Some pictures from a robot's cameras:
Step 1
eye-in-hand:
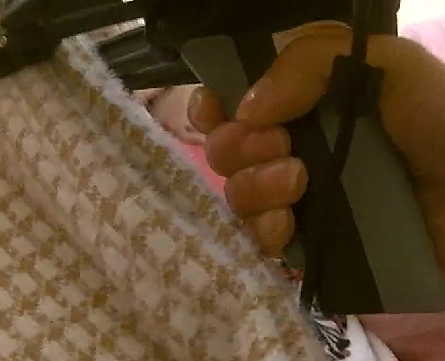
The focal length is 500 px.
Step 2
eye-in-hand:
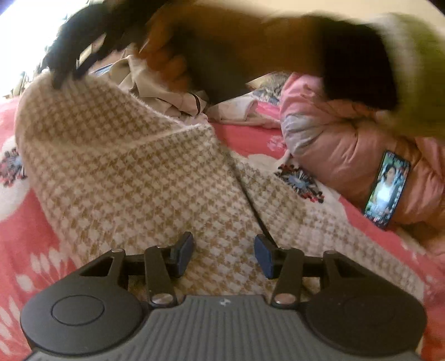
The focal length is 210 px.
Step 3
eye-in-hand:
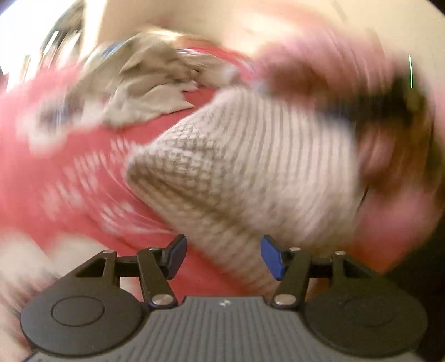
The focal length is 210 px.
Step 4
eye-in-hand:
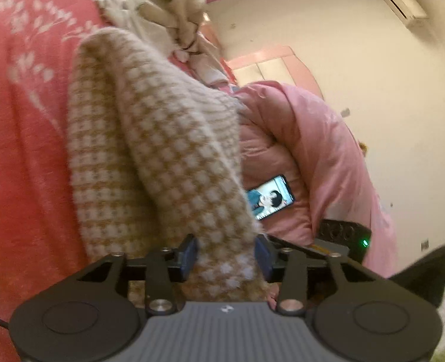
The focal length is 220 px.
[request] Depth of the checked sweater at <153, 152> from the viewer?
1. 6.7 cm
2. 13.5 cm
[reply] 2
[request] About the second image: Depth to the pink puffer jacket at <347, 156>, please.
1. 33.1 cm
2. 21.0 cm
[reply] 1
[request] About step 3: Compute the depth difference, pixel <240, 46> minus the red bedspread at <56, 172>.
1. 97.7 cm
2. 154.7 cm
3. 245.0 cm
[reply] 1
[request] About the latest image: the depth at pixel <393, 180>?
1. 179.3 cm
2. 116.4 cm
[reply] 2
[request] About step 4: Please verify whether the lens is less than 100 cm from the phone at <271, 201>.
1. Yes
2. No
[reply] 1
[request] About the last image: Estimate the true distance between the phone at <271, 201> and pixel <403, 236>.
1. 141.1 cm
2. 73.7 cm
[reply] 1
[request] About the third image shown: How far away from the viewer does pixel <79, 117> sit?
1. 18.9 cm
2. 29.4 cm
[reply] 2
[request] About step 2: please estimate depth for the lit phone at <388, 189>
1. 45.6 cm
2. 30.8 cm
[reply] 2
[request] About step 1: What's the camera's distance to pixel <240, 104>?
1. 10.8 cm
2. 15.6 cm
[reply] 2
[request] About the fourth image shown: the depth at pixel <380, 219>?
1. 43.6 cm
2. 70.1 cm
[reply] 1
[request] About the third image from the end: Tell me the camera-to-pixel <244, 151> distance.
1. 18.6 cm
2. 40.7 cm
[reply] 2
